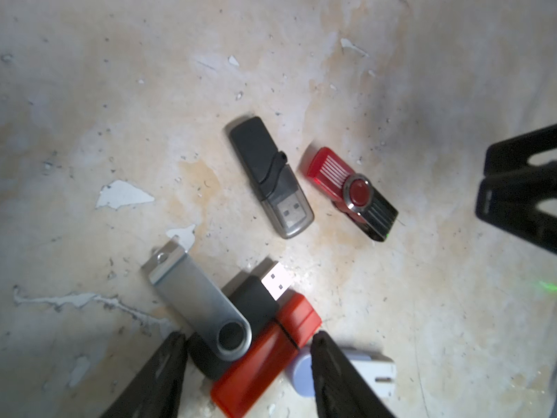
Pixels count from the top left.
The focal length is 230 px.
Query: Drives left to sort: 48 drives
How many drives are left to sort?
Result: 48 drives
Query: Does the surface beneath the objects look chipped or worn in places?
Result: Yes, it has chipped and worn patches.
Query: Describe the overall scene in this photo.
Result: Several USB flash drives in black, silver, red and pale lavender lie on a worn, pale surface with chipped patches. Some are bunched together near the bottom, while two others lie apart above them. Dark gripper fingers reach in from the bottom edge, and another dark object with openings shows at the right edge.
Query: which of the usb flash drives located at (269, 173) and pixel (367, 134) does the camera see from farther away
Tell me briefly.
Result: Farther: pixel (367, 134)
Query: Is the orange drive located at (266, 357) more than 5 centimetres from where the picture was taken? Answer yes or no.
Result: Yes
